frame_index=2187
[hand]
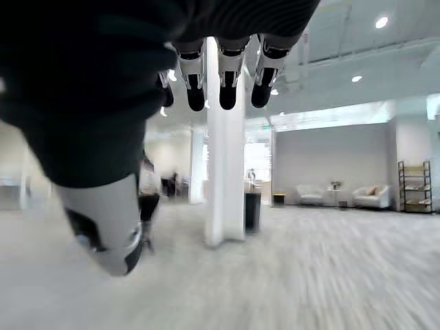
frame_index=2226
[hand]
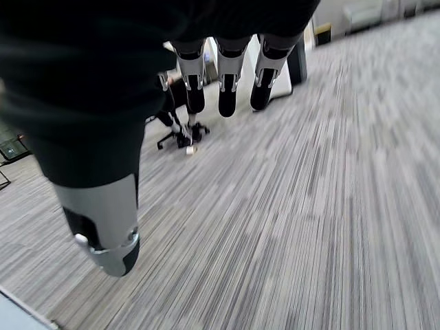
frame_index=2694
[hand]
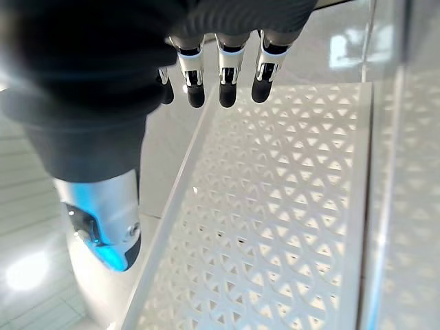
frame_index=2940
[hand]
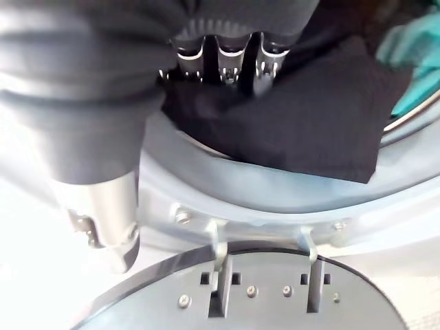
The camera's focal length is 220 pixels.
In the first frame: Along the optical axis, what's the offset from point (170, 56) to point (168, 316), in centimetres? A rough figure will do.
92 cm

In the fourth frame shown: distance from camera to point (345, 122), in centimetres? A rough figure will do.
14 cm

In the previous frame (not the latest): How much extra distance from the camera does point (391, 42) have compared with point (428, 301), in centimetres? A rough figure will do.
7 cm

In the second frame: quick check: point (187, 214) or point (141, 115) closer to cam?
Point (141, 115)

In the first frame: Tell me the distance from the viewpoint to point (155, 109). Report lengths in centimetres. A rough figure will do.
7 cm

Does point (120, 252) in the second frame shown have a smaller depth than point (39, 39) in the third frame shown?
Nope

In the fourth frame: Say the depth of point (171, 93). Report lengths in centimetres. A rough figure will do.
14 cm

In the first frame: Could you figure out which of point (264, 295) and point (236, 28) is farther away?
Point (264, 295)

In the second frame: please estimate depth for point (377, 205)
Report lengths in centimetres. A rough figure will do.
75 cm

